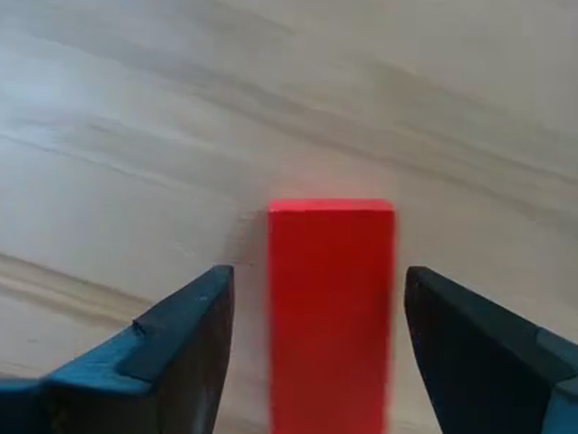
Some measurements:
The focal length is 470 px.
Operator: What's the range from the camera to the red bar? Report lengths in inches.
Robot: About 4.6 inches
